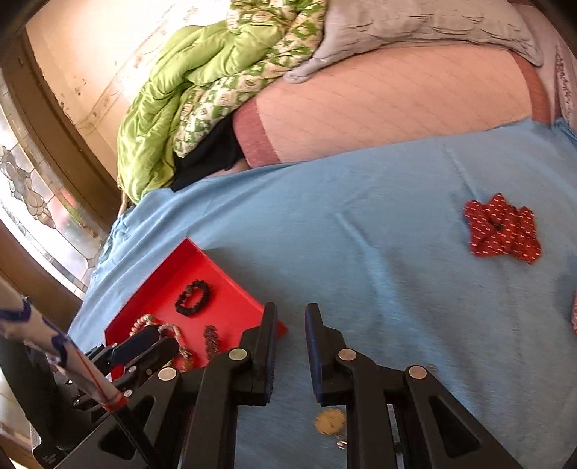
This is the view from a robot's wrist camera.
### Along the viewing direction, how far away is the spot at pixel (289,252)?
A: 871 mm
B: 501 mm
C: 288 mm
C: 288 mm

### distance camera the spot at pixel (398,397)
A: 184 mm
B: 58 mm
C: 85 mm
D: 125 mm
B: 58 mm

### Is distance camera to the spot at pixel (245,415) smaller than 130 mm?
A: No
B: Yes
A: No

